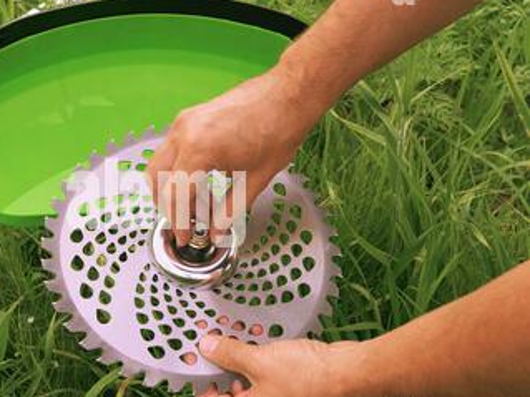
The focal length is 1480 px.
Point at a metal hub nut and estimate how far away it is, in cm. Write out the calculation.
Position in the image: (193, 258)
Edge pixels: (150, 245), (235, 268)
Size in pixels = √((235 − 150)² + (268 − 245)²) = 88 px
Real size ≈ 7.4 cm
Distance from the camera = focal length × real size ÷ size in pixels = 1480 × 7.4 ÷ 88 = 124.5 cm
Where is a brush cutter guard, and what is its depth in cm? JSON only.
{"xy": [80, 88], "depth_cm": 138.8}
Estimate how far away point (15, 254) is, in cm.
126.7
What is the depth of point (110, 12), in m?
1.36
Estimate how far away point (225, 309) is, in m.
1.24
